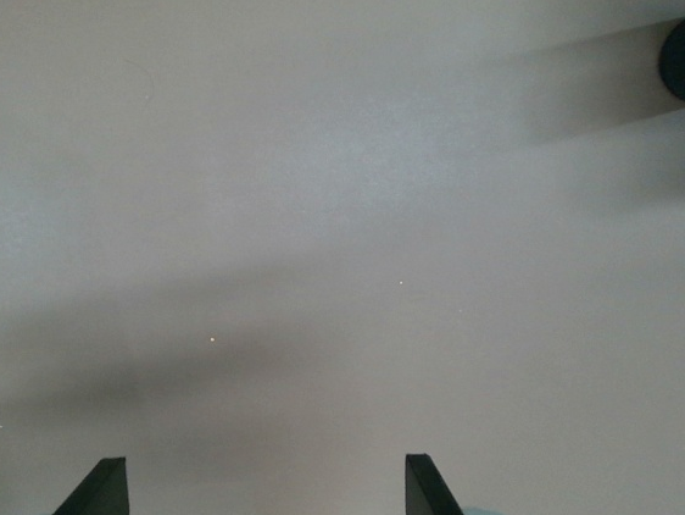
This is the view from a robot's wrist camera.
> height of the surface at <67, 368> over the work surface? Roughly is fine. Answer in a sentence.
It's 0cm up.
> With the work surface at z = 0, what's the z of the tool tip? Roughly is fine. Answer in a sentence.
I'd estimate 42cm.
